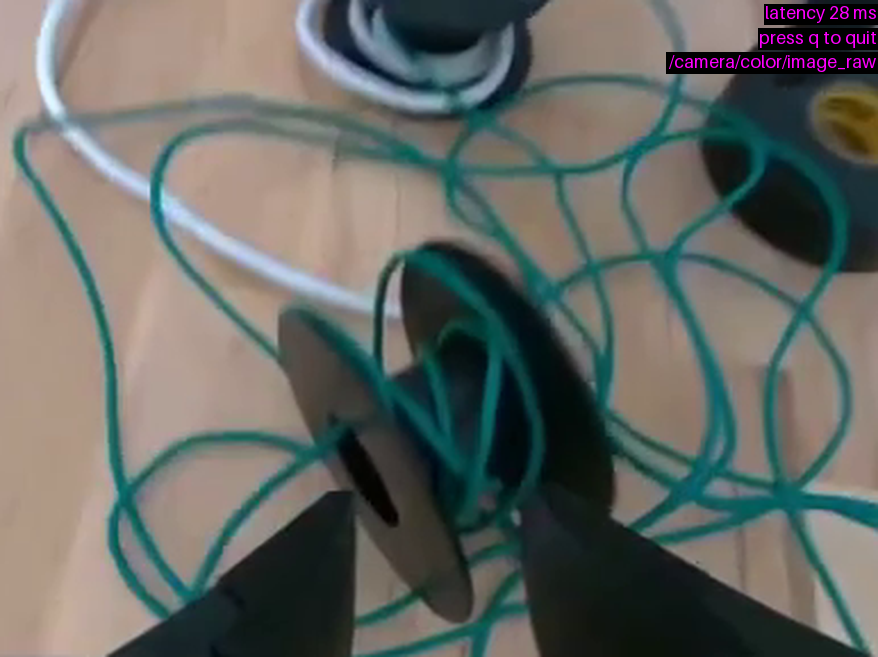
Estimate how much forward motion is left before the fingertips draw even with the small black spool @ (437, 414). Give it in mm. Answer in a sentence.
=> Along the gripper's pointing direction, the small black spool @ (437, 414) lies ahead of the fingertips by 27mm.
